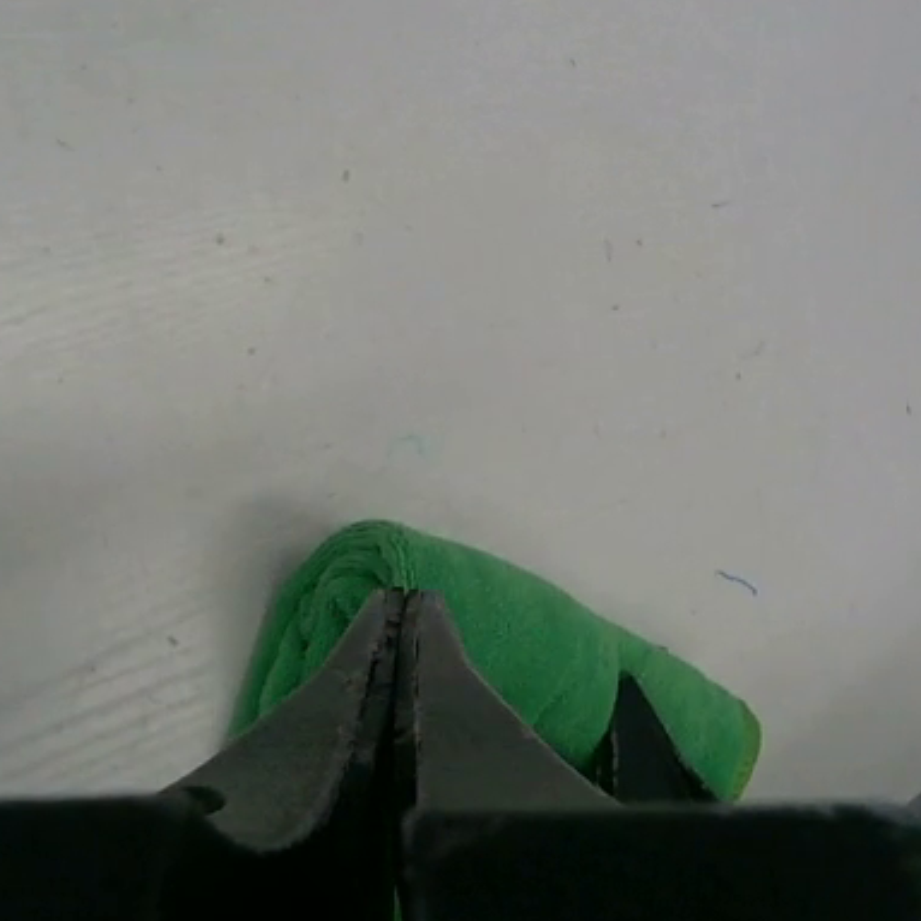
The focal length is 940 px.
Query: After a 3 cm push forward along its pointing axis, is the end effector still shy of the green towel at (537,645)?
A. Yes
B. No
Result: A.
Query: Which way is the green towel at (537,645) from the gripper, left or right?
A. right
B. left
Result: A.
